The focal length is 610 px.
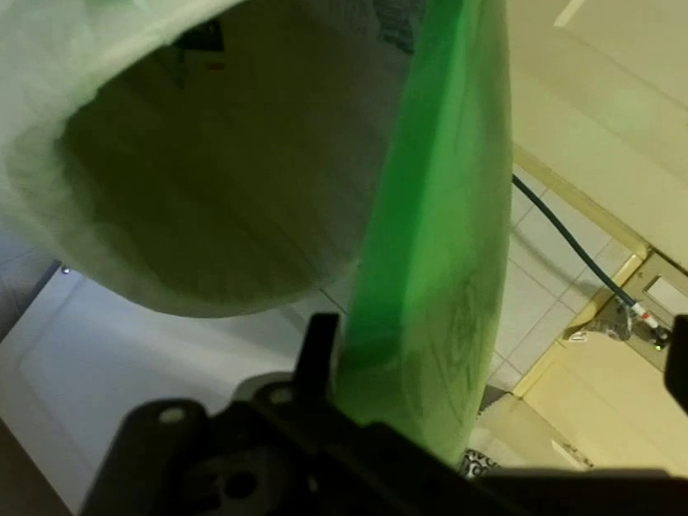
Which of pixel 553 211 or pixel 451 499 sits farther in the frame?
pixel 553 211

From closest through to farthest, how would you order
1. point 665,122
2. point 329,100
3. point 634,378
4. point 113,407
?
point 329,100, point 113,407, point 634,378, point 665,122

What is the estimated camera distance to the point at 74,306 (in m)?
0.49

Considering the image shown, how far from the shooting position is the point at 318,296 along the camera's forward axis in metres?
0.42

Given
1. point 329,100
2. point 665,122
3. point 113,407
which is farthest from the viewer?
point 665,122

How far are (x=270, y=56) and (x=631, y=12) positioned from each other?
75.7 cm

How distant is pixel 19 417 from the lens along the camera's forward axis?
1.624 ft

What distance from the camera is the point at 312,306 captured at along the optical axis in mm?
420

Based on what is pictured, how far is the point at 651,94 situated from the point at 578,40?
138mm

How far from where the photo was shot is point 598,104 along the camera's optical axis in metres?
0.88

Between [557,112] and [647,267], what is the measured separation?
24.0 cm

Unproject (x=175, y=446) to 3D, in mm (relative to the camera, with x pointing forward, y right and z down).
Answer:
(100, -27, 31)

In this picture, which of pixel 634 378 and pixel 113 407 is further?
pixel 634 378

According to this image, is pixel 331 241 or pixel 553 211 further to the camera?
pixel 553 211

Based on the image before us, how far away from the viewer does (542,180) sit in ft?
2.55

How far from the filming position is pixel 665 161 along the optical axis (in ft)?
2.74

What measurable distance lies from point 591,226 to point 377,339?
0.69 m

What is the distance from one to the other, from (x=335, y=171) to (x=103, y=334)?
0.24 metres

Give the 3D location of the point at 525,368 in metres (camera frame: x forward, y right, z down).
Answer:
(0.783, 0.239, 0.146)

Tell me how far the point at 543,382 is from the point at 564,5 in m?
0.57

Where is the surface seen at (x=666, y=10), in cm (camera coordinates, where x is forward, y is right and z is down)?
(86.7, 47.3, -36.3)

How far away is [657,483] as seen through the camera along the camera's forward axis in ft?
0.29

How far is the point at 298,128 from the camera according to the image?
1.154ft
